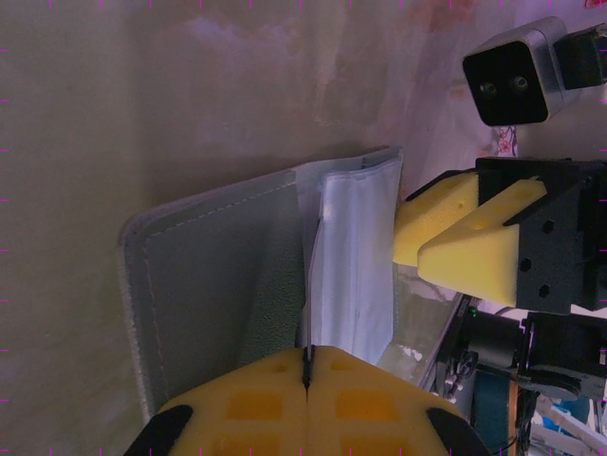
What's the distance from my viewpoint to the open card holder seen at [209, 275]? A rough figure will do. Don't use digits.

Nine centimetres

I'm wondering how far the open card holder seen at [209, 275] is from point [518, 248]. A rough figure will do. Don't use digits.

Twelve centimetres

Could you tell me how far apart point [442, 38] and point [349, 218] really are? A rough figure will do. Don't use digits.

Seventeen centimetres

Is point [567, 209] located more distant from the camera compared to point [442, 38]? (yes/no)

No

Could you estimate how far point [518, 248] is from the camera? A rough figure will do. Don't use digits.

Fourteen centimetres

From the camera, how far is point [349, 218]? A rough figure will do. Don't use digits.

Thirteen centimetres

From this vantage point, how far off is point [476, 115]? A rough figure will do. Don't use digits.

Thirty-seven centimetres

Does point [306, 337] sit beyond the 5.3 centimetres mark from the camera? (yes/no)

Yes

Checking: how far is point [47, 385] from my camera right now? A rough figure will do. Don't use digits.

Six centimetres

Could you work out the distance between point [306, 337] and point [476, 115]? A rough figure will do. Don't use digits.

Thirty-four centimetres

